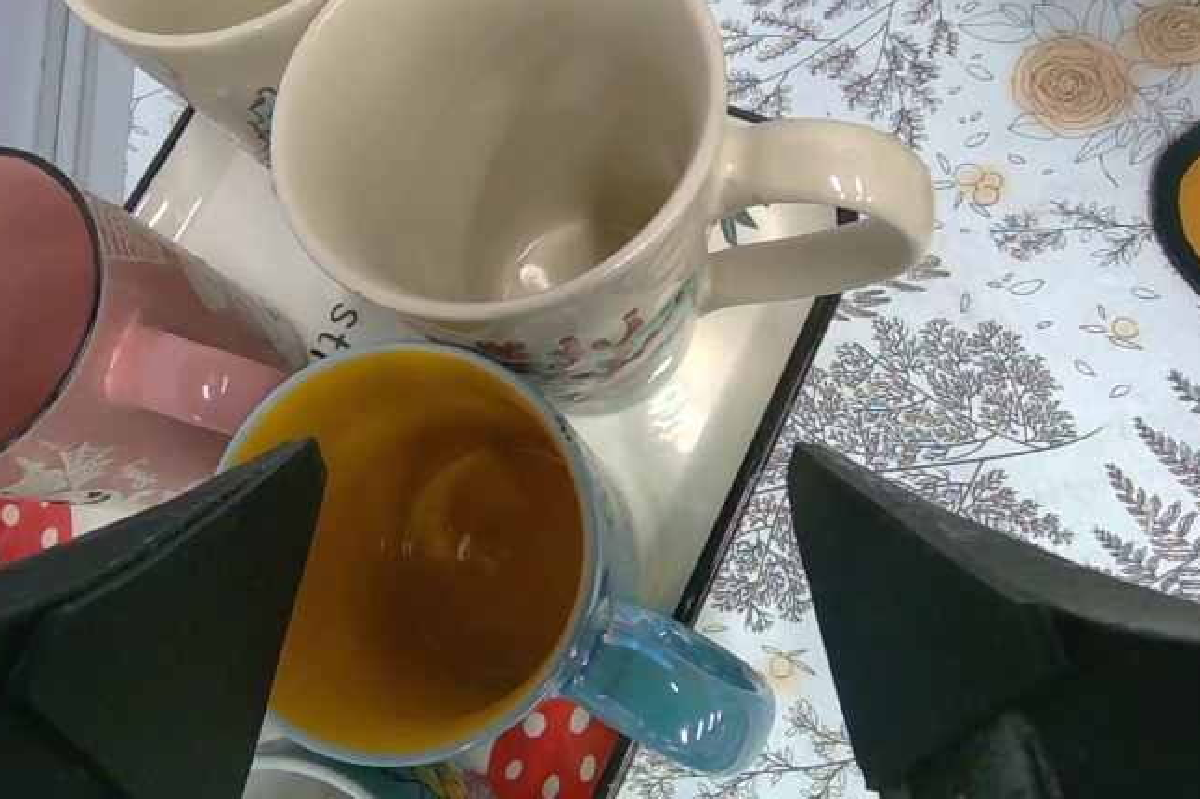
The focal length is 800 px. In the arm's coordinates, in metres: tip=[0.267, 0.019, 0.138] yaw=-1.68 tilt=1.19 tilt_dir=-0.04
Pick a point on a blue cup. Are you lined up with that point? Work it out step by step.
Blue cup: at (376, 705)
Where the gripper would land if it went straight down: (562, 473)
Offset right in the picture ≈ -0.049 m
Offset up in the picture ≈ -0.048 m
Picture right, in the arm's axes = (cos(yaw), sin(yaw)) = (cos(-1.68), sin(-1.68)) = (-0.109, -0.994)
Picture up, in the arm's axes = (-sin(yaw), cos(yaw)) = (0.994, -0.109)
Move = offset right * picture right + offset up * picture up = -0.049 * (-0.109, -0.994) + (-0.048) * (0.994, -0.109) = (-0.042, 0.054) m
Goal = tip + move = (0.267, 0.019) + (-0.042, 0.054) = (0.225, 0.073) m
Length of the move = sqrt((-0.042)^2 + 0.054^2) = 0.068 m
Lined up (within 0.02 m)? 0.068 >= 0.02, so no
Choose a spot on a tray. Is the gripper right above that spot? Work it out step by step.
Tray: at (688, 445)
Where the gripper would land if it went straight down: (562, 473)
Offset right in the picture ≈ 0.024 m
Offset up in the picture ≈ 0.028 m
Picture right, in the arm's axes = (cos(yaw), sin(yaw)) = (cos(-1.68), sin(-1.68)) = (-0.109, -0.994)
Picture up, in the arm's axes = (-sin(yaw), cos(yaw)) = (0.994, -0.109)
Move = offset right * picture right + offset up * picture up = 0.024 * (-0.109, -0.994) + 0.028 * (0.994, -0.109) = (0.025, -0.027) m
Goal = tip + move = (0.267, 0.019) + (0.025, -0.027) = (0.292, -0.008) m
Length of the move = sqrt(0.025^2 + (-0.027)^2) = 0.037 m
Lined up (within 0.02 m)? 0.037 >= 0.02, so no
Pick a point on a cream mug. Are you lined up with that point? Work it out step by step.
Cream mug: at (511, 157)
Where the gripper would land if it went straight down: (562, 473)
Offset right in the picture ≈ -0.022 m
Offset up in the picture ≈ 0.103 m
Picture right, in the arm's axes = (cos(yaw), sin(yaw)) = (cos(-1.68), sin(-1.68)) = (-0.109, -0.994)
Picture up, in the arm's axes = (-sin(yaw), cos(yaw)) = (0.994, -0.109)
Move = offset right * picture right + offset up * picture up = -0.022 * (-0.109, -0.994) + 0.103 * (0.994, -0.109) = (0.105, 0.011) m
Goal = tip + move = (0.267, 0.019) + (0.105, 0.011) = (0.372, 0.030) m
Length of the move = sqrt(0.105^2 + 0.011^2) = 0.106 m
Lined up (within 0.02 m)? 0.106 >= 0.02, so no
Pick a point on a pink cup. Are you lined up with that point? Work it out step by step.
Pink cup: at (30, 357)
Where the gripper would land if it went straight down: (562, 473)
Offset right in the picture ≈ -0.169 m
Offset up in the picture ≈ 0.046 m
Picture right, in the arm's axes = (cos(yaw), sin(yaw)) = (cos(-1.68), sin(-1.68)) = (-0.109, -0.994)
Picture up, in the arm's axes = (-sin(yaw), cos(yaw)) = (0.994, -0.109)
Move = offset right * picture right + offset up * picture up = -0.169 * (-0.109, -0.994) + 0.046 * (0.994, -0.109) = (0.064, 0.163) m
Goal = tip + move = (0.267, 0.019) + (0.064, 0.163) = (0.331, 0.182) m
Length of the move = sqrt(0.064^2 + 0.163^2) = 0.175 m
Lined up (within 0.02 m)? 0.175 >= 0.02, so no
